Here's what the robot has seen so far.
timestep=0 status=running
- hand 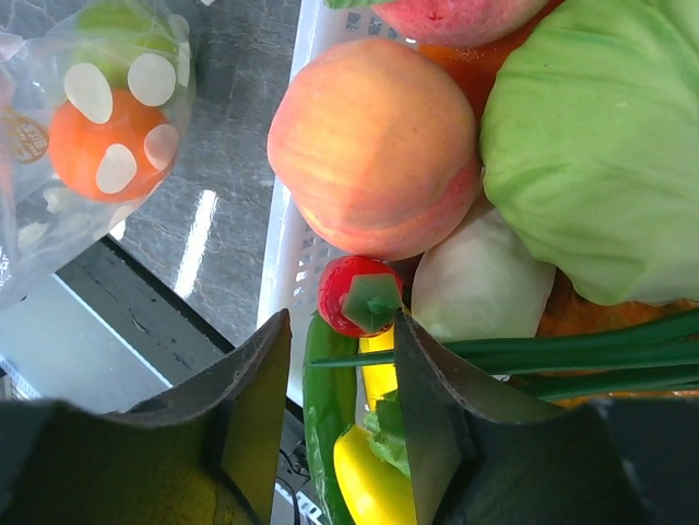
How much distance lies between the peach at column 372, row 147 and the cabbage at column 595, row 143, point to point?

Close to 2.4 inches.

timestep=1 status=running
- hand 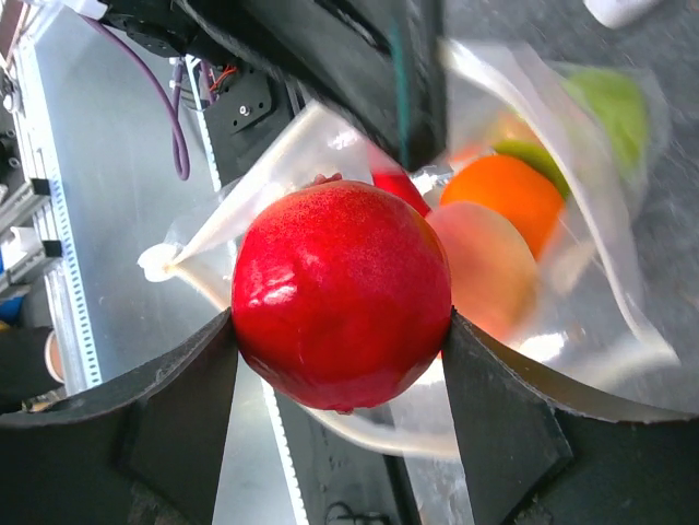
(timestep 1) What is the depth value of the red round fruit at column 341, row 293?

4.5 inches, roughly.

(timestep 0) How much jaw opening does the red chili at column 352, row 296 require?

roughly 1.2 inches

